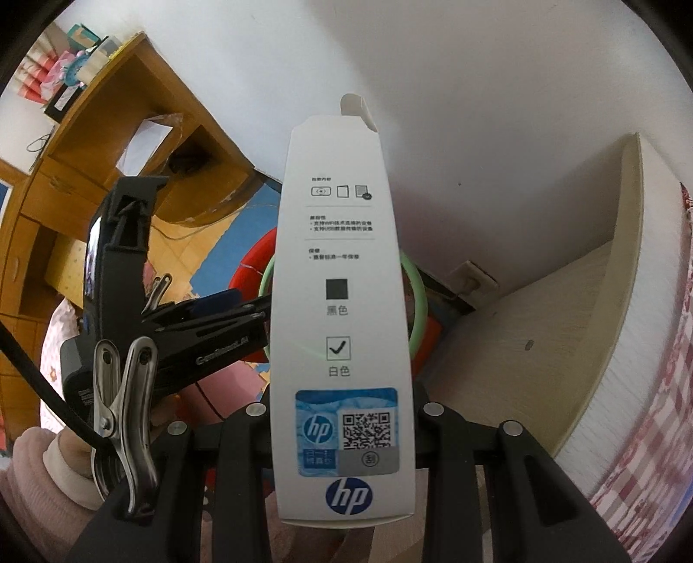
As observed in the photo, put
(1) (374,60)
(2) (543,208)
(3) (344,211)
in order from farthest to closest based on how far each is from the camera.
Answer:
1. (2) (543,208)
2. (1) (374,60)
3. (3) (344,211)

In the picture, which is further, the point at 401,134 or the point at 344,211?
the point at 401,134

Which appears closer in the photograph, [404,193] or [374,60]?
[374,60]

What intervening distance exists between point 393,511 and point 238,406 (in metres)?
0.960

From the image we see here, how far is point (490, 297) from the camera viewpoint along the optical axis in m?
0.501

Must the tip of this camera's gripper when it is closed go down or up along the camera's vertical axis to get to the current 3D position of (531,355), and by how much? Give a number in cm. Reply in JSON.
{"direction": "down", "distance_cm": 2.4}

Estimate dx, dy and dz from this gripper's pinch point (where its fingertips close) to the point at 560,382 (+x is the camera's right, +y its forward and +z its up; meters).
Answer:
(0.148, 0.004, -0.028)

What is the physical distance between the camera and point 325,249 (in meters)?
0.089

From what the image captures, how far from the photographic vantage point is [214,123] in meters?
0.620

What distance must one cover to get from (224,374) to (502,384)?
925mm

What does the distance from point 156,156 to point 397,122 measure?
75.7 cm

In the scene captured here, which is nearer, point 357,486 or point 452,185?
point 357,486

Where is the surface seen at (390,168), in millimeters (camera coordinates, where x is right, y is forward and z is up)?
(66, 364, 180)

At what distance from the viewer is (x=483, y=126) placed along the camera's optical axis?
7.27 inches

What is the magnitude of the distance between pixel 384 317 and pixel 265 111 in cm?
51.2

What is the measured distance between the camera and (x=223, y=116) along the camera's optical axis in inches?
21.86

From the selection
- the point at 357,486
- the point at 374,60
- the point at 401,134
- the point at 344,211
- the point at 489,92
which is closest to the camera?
the point at 357,486

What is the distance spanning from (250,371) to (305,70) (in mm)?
885

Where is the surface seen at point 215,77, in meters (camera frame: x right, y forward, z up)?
(-0.264, 0.361, 0.427)

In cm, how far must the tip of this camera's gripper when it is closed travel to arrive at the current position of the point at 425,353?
49.9

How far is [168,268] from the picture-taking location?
41.11 inches

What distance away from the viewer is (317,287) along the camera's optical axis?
0.084 meters

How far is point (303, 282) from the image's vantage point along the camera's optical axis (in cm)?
8.4

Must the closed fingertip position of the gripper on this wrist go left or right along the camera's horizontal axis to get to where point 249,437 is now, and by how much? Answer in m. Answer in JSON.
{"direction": "left", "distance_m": 0.030}

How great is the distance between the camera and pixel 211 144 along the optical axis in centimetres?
76.6

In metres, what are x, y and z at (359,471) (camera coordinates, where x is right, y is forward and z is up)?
(0.004, 0.064, -0.052)

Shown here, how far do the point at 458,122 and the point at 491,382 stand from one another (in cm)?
26.8
